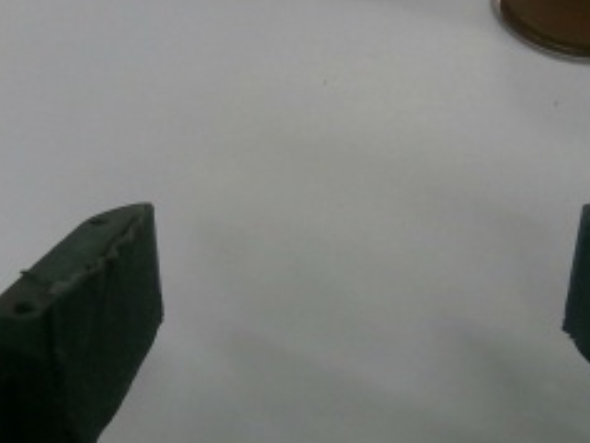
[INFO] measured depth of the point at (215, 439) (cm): 11
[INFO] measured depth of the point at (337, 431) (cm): 11
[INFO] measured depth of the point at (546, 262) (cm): 13
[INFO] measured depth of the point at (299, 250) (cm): 13
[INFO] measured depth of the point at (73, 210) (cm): 14
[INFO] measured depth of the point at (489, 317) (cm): 12
